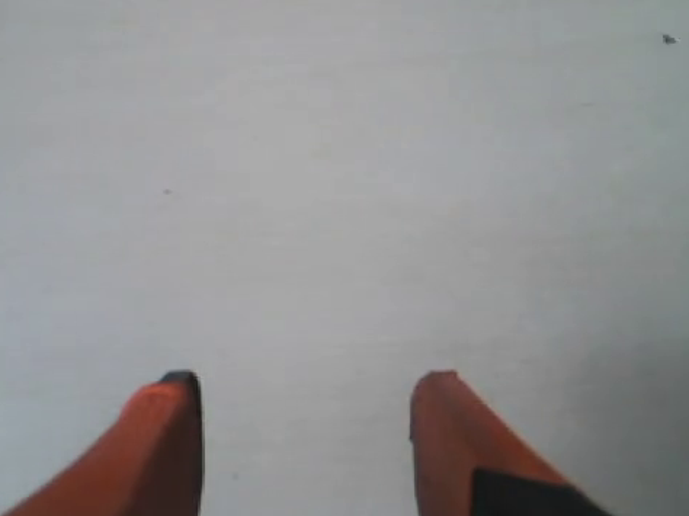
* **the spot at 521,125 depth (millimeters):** 300
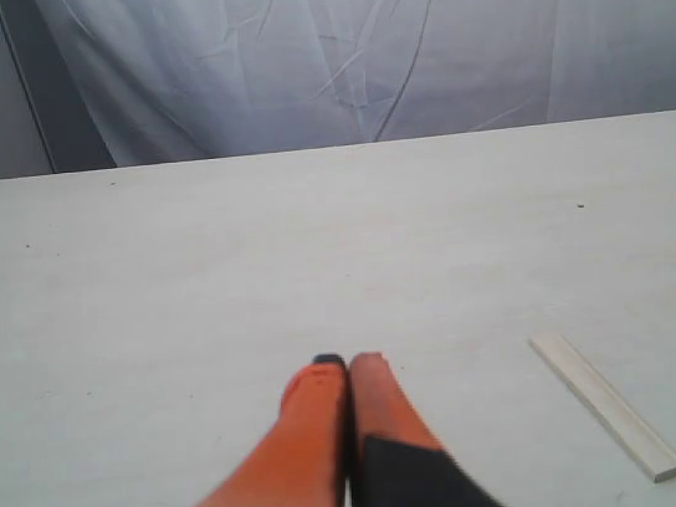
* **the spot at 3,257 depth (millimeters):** 537
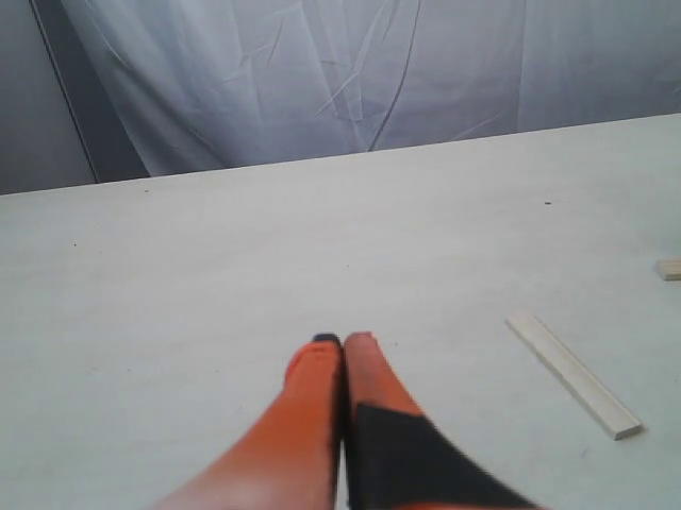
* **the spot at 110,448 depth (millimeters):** 327
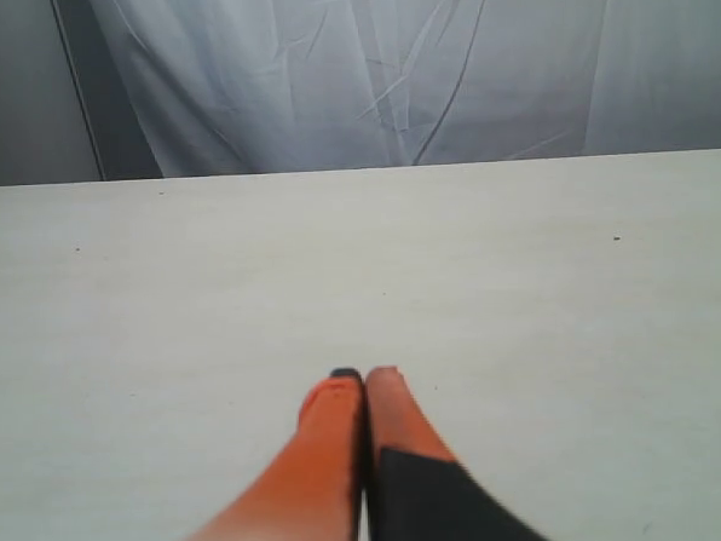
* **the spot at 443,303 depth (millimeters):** 462
